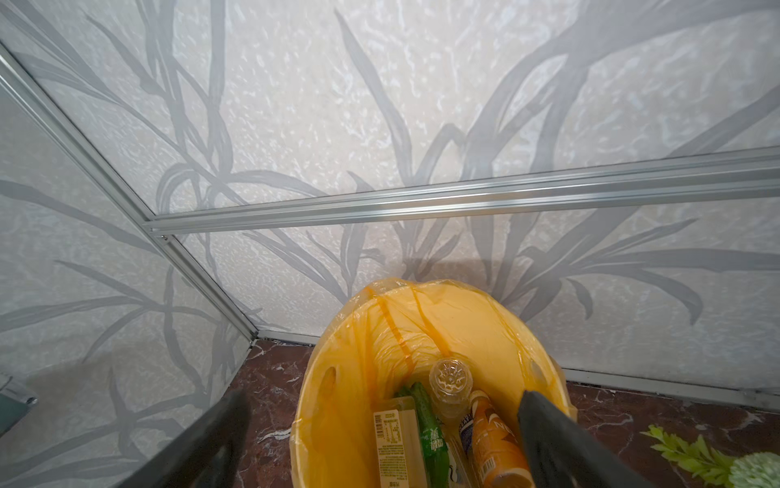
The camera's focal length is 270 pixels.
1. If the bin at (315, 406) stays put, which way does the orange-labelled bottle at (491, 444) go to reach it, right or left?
Left.
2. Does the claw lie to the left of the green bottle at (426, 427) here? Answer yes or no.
Yes.
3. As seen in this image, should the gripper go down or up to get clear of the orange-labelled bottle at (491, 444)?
Up.
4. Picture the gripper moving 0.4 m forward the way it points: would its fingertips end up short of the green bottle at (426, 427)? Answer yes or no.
No.
